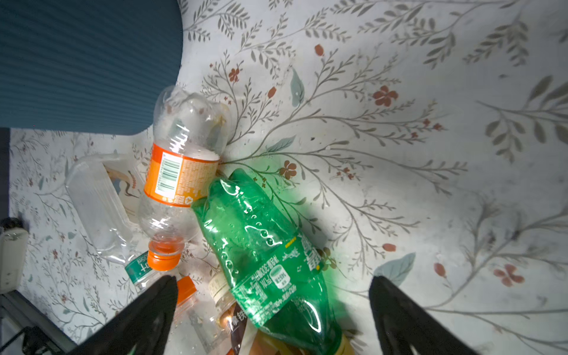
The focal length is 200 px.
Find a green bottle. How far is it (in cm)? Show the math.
Location: (269, 259)
Opposite edges: (231, 291), (316, 250)
Apparent size = √((316 − 231)² + (291 − 250)²) = 94 px
Real size ≈ 6.7 cm
Depth = focal length × real size ÷ apparent size = 200 × 6.7 ÷ 94 = 14.3 cm
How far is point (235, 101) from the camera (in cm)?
20.0
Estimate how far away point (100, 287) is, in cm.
30.9
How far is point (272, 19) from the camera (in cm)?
18.2
